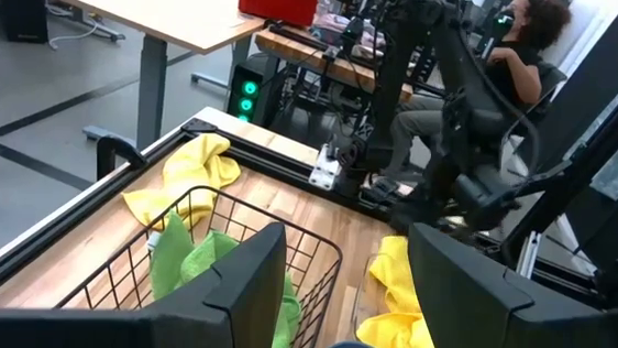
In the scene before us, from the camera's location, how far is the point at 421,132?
2.144 m

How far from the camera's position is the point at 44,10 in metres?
2.765

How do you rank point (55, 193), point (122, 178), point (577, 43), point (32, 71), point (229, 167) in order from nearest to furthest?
point (122, 178) → point (229, 167) → point (55, 193) → point (32, 71) → point (577, 43)

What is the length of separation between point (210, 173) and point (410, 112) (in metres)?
1.734

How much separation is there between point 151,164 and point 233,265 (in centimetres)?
65.9

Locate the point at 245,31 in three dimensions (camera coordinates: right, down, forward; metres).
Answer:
(-0.292, -0.659, 1.665)

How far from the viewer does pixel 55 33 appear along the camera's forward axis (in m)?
3.050

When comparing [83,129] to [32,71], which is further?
[32,71]

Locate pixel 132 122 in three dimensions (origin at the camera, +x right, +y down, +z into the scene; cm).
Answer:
(-113.4, -32.8, 232.0)

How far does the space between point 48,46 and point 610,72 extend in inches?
181.99

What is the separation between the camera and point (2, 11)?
2.640m

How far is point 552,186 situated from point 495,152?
0.826 feet

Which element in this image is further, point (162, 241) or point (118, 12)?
point (118, 12)

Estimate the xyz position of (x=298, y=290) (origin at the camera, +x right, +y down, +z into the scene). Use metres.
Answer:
(-0.016, 0.178, 0.543)

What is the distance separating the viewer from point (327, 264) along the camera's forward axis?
0.606 meters

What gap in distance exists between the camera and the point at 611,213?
2.453 metres

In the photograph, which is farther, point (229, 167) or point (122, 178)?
point (229, 167)

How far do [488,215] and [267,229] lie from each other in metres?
0.435

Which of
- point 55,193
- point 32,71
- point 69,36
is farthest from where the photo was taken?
point 69,36

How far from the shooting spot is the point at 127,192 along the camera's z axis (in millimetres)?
602

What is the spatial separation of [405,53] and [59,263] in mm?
613

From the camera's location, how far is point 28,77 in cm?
239.3

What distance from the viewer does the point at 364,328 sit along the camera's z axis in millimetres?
489
